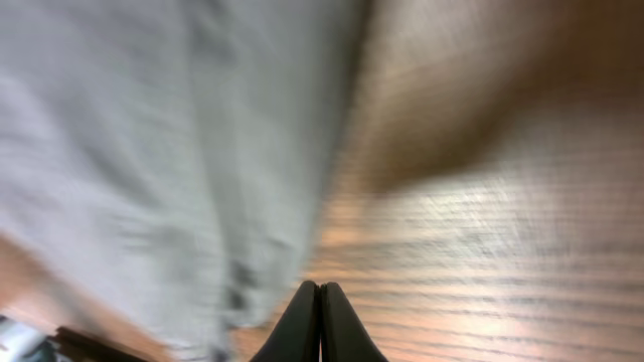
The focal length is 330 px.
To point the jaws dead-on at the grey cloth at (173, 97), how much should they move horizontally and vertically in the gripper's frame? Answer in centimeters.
5.6 cm to the left, 4.8 cm up
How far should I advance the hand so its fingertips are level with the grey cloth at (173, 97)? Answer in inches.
about 2.1 in
